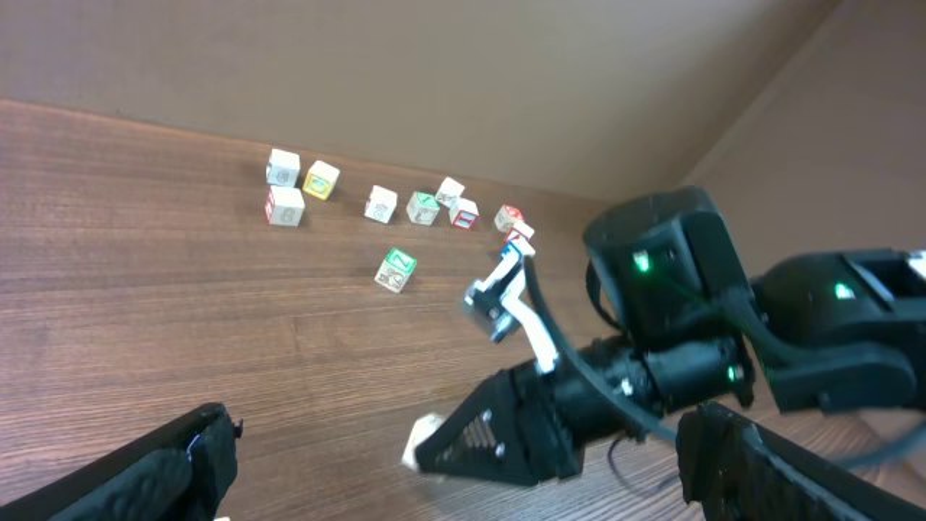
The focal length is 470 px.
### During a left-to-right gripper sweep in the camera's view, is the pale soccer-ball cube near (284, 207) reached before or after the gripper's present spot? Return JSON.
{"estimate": "before"}

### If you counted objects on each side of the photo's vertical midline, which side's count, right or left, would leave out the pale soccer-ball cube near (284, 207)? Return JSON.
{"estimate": "right"}

